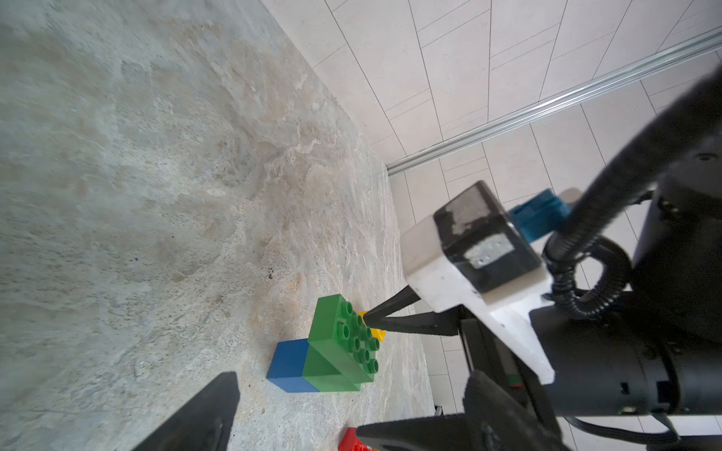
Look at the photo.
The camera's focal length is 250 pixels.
Is the small blue plastic brick @ x=284, y=374 leftward or rightward of the gripper? Answer in a sentence.

Relative to the end effector, the small blue plastic brick @ x=284, y=374 falls on the left.

Euclidean distance, fingertips → the small green brick @ x=342, y=339? Answer in a sentence.

The small green brick @ x=342, y=339 sits 6.7 centimetres from the gripper's fingertips.

how far in front of the tool tip is the small blue plastic brick @ x=284, y=374, along the approach
Answer in a sentence.

Ignoring sideways offset, the small blue plastic brick @ x=284, y=374 is ahead of the fingertips along the approach axis by 7.2 centimetres.

